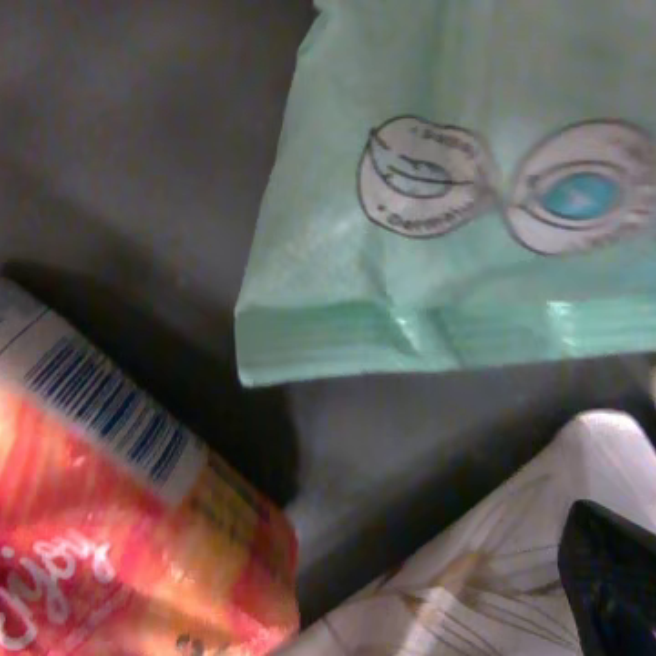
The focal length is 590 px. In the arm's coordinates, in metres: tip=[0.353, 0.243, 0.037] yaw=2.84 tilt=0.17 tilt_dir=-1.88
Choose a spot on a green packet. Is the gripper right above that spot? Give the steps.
Green packet: pixel (558, 192)
Spot straight below the gripper: (267, 539)
Offset right in the picture: about 0.029 m
Offset up in the picture: about 0.056 m
Picture right, in the arm's axes = (cos(yaw), sin(yaw)) = (cos(2.84), sin(2.84)) = (-0.955, 0.297)
Picture up, in the arm's axes = (-sin(yaw), cos(yaw)) = (-0.297, -0.955)
Move = offset right * picture right + offset up * picture up = 0.029 * (-0.955, 0.297) + 0.056 * (-0.297, -0.955) = (-0.044, -0.045) m
New position = tip + move = (0.353, 0.243) + (-0.044, -0.045) = (0.309, 0.198) m
Distance to move = sqrt((-0.044)^2 + (-0.045)^2) = 0.063 m
Lined up (within 0.02 m)? 0.063 >= 0.02, so no
